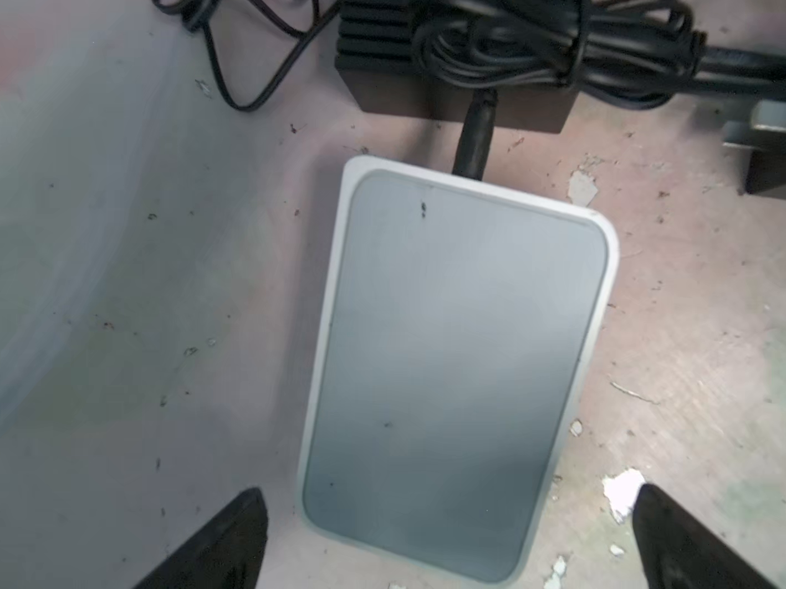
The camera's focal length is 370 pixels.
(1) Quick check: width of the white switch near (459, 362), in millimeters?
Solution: about 71 mm
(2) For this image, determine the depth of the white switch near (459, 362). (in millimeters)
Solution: about 98 mm
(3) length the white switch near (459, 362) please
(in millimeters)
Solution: about 101 mm
